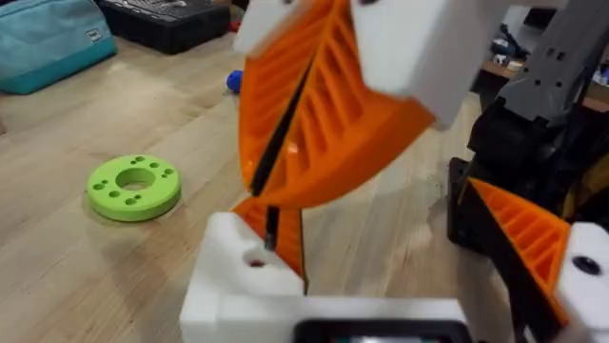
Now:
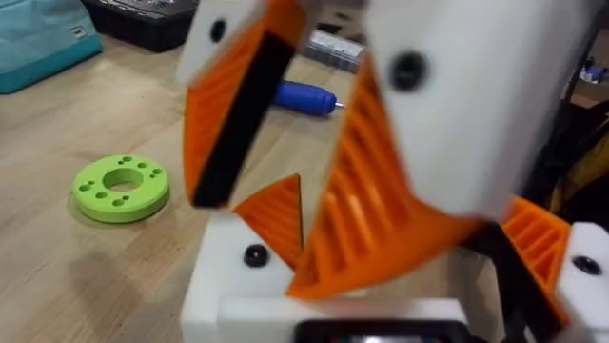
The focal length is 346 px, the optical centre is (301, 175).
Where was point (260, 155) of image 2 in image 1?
hidden
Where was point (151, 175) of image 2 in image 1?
[163, 175]
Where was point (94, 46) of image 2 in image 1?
[109, 48]
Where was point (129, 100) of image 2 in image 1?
[142, 101]
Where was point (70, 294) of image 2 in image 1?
[84, 291]
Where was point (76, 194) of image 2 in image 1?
[90, 193]
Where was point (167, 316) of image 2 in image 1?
[177, 314]
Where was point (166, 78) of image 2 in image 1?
[178, 80]
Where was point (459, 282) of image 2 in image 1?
[469, 285]
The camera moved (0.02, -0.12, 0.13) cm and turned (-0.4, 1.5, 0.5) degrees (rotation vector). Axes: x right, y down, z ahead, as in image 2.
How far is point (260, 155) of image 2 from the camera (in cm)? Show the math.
Match in image 1: hidden, so can't triangulate
Estimated depth: about 47.6 cm
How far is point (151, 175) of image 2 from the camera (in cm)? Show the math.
Match in image 1: (163, 175)
Lens distortion: small
Without the rotation = (163, 175) rotated by (0.4, -1.5, -0.5) degrees = (152, 174)
Disparity in x = 152 - 151 = 1 px, too small to triangulate
Estimated depth: about 37.2 cm
